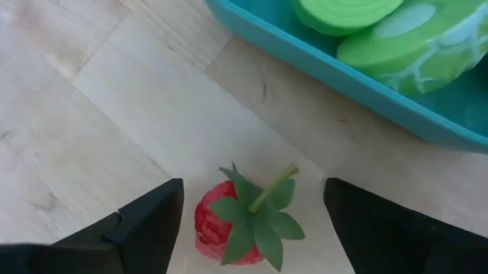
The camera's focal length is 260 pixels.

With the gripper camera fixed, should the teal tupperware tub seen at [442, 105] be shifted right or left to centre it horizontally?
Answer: Left.
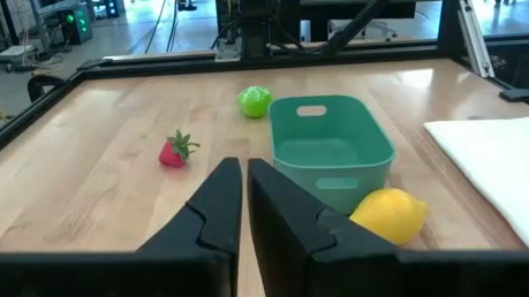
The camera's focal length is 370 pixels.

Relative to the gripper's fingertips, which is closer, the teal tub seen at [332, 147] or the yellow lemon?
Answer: The yellow lemon.
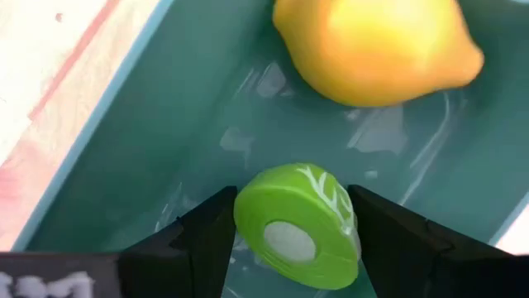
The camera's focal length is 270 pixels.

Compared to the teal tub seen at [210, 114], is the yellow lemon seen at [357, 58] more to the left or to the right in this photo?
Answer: Right.
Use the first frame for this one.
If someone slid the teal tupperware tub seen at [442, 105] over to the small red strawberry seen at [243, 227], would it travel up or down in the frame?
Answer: Down.
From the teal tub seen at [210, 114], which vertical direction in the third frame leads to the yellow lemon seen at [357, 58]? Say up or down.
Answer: Up.
